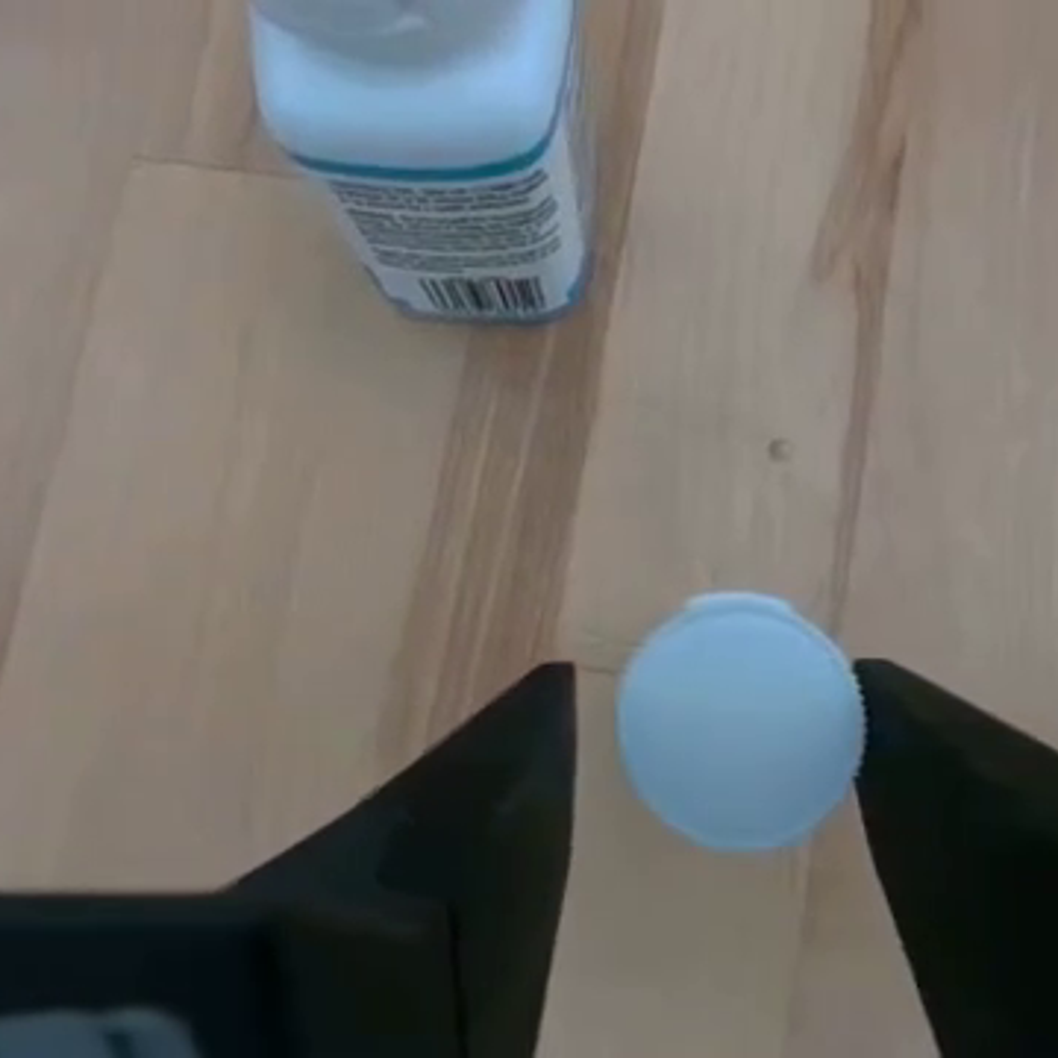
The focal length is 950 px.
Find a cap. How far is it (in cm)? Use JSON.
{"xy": [742, 700], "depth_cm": 9.7}
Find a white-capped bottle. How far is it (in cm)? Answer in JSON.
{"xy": [415, 89], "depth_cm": 10.7}
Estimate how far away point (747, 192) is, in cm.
17.1
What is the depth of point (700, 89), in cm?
17.4
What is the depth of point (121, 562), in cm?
16.5
